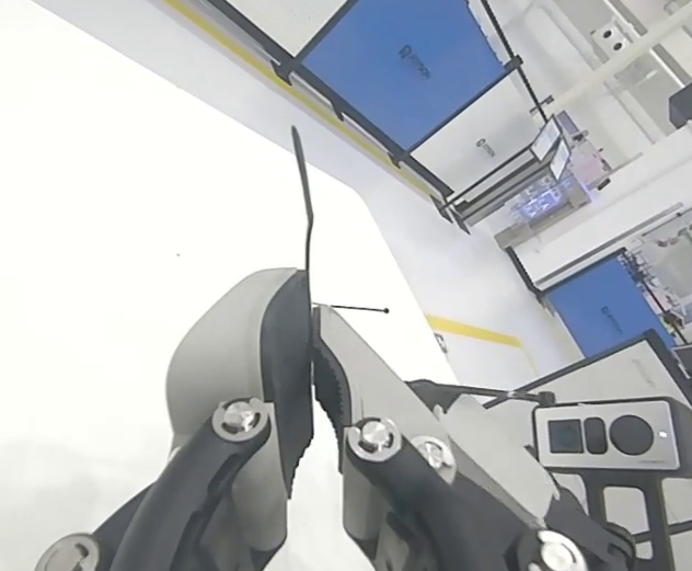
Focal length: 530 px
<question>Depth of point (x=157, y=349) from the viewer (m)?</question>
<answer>About 0.289 m</answer>
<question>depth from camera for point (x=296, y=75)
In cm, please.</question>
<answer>About 269.6 cm</answer>
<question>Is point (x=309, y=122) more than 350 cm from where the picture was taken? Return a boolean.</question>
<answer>False</answer>
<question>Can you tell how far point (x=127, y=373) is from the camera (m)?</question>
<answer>About 0.264 m</answer>
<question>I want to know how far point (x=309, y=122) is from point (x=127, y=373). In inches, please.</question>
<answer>About 98.4 in</answer>
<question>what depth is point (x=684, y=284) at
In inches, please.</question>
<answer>About 186.1 in</answer>
